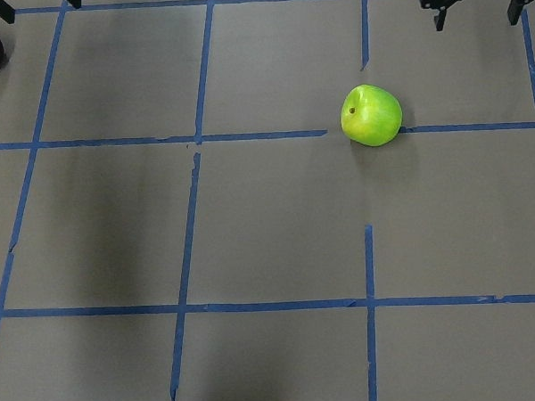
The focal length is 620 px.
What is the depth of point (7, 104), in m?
0.942
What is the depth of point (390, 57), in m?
0.934
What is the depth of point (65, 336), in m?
0.789
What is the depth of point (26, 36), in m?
0.989
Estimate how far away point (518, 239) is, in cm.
80.7
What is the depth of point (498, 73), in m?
0.912
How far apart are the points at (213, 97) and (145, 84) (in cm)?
11.1
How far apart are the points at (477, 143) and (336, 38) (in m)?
0.267
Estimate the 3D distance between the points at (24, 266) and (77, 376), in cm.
16.9
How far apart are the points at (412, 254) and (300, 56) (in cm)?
34.5
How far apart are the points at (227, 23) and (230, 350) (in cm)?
49.2
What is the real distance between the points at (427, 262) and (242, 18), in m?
0.477
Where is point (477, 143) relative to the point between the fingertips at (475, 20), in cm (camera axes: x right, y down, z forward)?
2.3, 15.1, 10.5
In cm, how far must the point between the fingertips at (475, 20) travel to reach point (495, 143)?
18.9
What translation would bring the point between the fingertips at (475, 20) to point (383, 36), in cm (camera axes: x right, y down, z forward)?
-10.3, -1.3, 18.4
